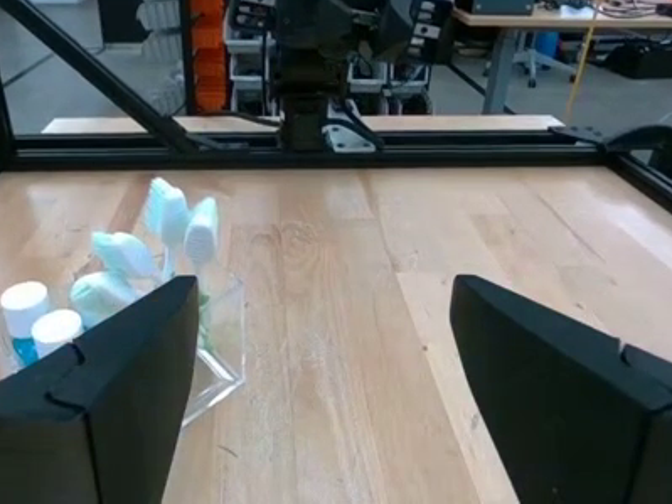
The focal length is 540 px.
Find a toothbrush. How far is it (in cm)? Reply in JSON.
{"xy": [125, 253], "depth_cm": 20.8}
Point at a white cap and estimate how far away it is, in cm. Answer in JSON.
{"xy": [24, 300], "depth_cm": 26.5}
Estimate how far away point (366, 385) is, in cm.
34.3
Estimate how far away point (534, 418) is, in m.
0.08
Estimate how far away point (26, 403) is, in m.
0.06
